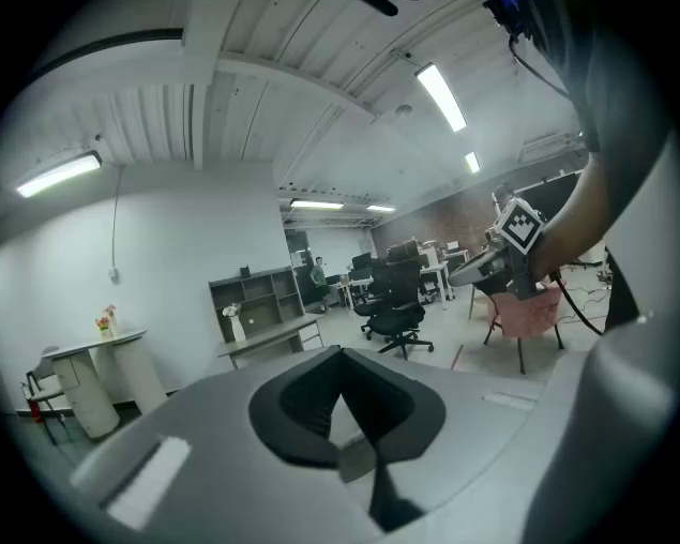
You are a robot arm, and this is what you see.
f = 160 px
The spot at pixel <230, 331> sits 1.38 meters from the camera.
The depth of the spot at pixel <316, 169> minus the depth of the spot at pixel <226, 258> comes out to 1.12 meters.
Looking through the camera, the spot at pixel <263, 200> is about 1.92 meters away.
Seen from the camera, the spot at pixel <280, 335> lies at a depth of 1.36 meters.
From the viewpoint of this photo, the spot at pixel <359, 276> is 4.07 meters away.
